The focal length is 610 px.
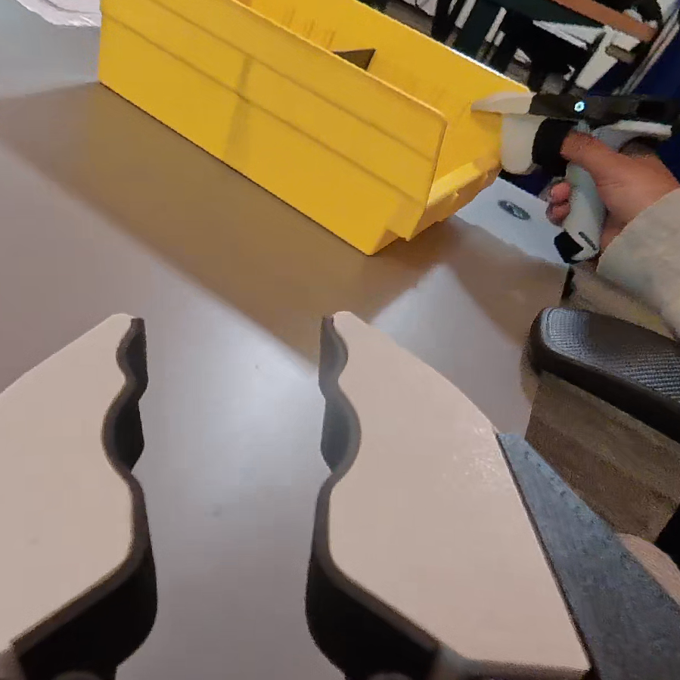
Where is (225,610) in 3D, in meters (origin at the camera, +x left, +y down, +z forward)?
(0.038, 0.088, 0.190)

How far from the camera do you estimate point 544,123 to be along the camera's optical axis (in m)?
0.51

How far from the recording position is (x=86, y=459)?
83 mm

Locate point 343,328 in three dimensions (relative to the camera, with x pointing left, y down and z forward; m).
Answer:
(0.000, -0.002, 0.121)

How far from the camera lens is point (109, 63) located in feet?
1.47

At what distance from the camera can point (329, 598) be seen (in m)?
0.07

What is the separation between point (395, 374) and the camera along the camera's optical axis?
0.11 m

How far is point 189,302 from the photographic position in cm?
30.4

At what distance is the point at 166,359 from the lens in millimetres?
266

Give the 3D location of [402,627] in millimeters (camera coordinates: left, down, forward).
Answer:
(-6, 31, 66)

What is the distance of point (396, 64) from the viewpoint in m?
0.56

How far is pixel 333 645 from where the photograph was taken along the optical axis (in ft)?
0.25
